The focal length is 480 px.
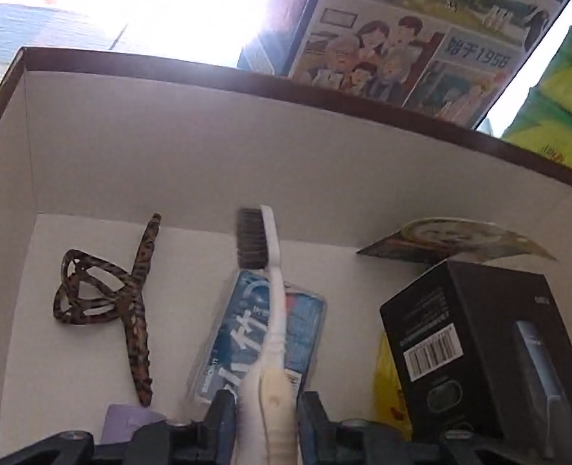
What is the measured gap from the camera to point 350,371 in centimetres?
26.6

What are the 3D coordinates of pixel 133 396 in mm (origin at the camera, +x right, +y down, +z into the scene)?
(-75, 80, 218)

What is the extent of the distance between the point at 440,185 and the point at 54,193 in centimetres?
22.4

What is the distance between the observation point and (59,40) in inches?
14.70

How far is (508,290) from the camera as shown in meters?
0.182

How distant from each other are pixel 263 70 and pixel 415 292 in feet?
0.789

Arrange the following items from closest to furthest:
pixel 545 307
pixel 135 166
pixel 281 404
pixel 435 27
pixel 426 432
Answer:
1. pixel 281 404
2. pixel 426 432
3. pixel 545 307
4. pixel 135 166
5. pixel 435 27

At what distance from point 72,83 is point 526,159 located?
0.255 m

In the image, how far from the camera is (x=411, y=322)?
18.2cm

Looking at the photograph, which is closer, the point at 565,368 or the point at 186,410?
the point at 565,368

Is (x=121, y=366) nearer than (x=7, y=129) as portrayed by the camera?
No

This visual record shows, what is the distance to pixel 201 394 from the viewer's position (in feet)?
0.663

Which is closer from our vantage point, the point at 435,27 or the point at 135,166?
the point at 135,166

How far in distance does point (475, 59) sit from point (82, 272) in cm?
33.9

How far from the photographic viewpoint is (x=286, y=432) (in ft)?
0.425

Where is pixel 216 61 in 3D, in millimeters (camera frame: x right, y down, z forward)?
(-62, -156, 416)

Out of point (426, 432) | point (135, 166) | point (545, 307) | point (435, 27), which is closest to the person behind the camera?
point (426, 432)

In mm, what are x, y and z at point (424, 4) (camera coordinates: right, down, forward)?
(100, -165, 309)

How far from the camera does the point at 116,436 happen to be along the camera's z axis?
0.594ft

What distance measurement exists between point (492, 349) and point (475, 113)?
1.077 ft

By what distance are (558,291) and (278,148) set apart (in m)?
0.212

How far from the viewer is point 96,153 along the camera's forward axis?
9.10 inches

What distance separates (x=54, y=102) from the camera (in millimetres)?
201
